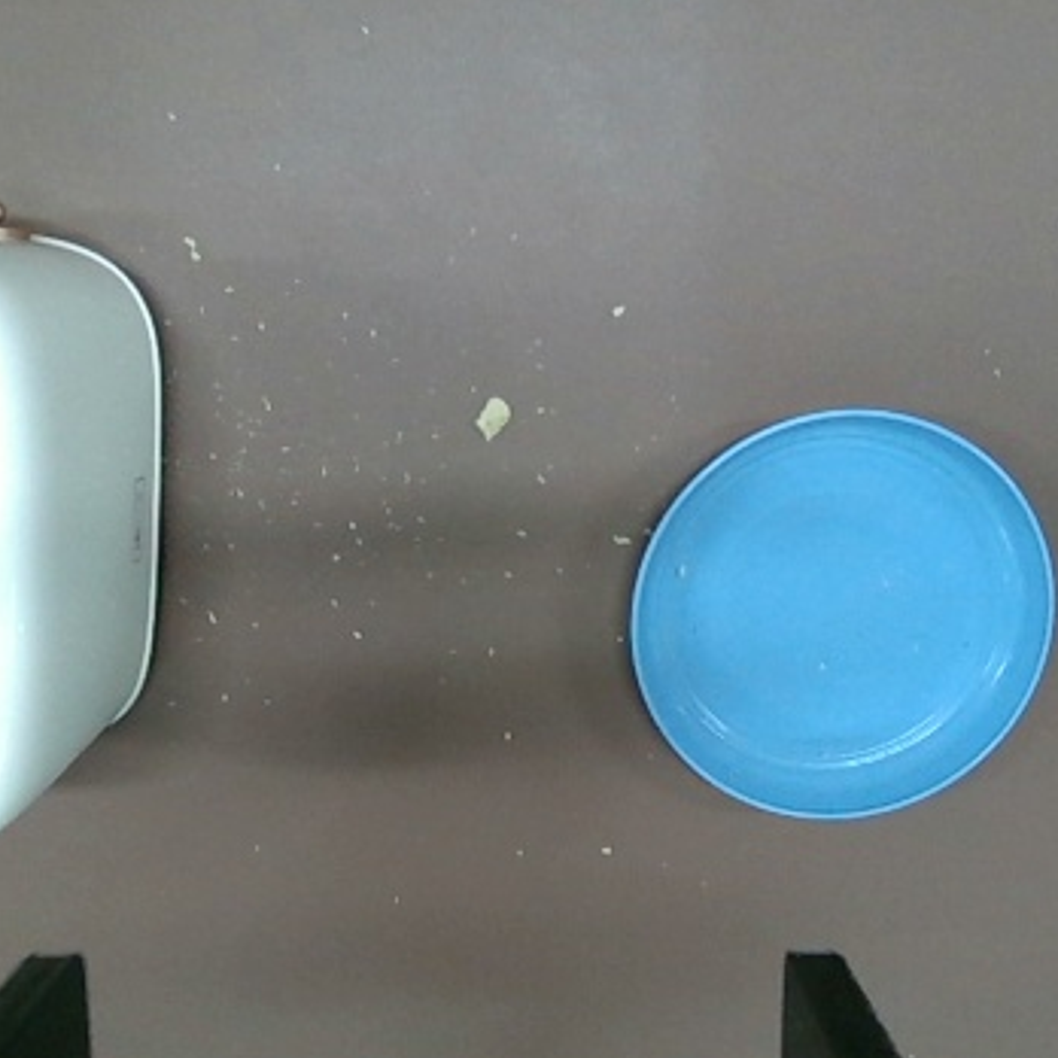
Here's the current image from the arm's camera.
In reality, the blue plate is 19.7 cm wide.
